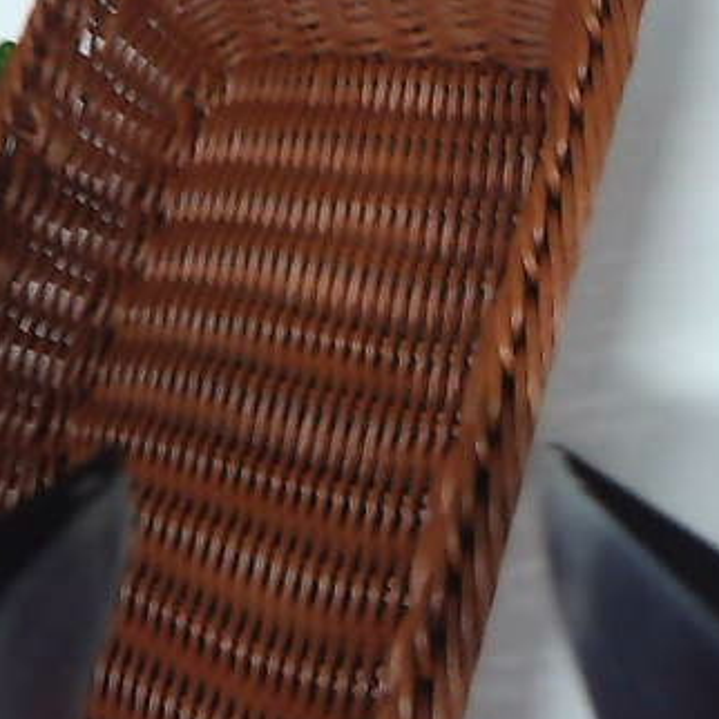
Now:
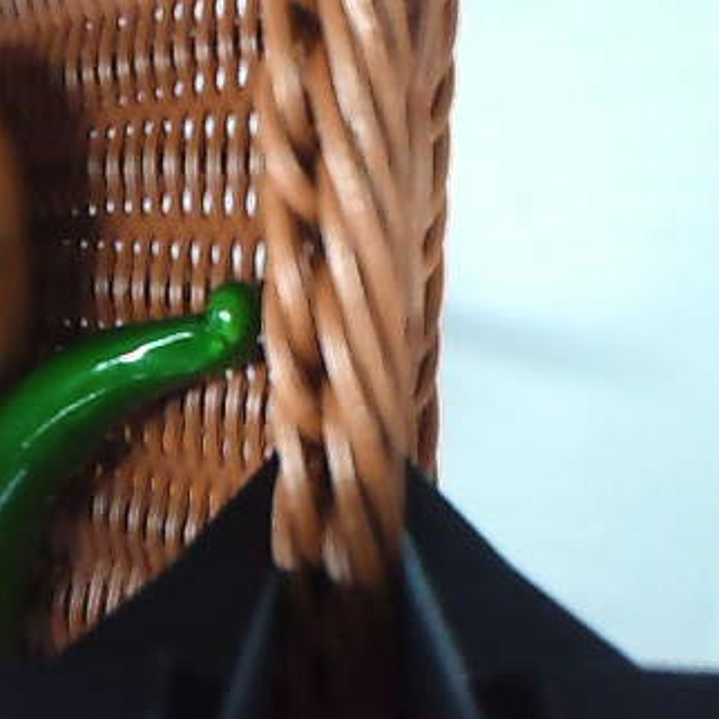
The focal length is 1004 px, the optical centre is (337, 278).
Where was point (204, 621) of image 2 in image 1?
on the gripper
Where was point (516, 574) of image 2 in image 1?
on the gripper
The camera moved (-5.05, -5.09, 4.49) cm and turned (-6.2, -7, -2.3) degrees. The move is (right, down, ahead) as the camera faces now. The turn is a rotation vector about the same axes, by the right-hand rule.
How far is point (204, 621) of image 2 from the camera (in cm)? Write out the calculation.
Match in image 1: it moves with the camera, so can't triangulate
Depth ~ 8.7 cm
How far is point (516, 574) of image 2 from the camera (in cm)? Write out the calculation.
Match in image 1: it moves with the camera, so can't triangulate
Depth ~ 9.6 cm
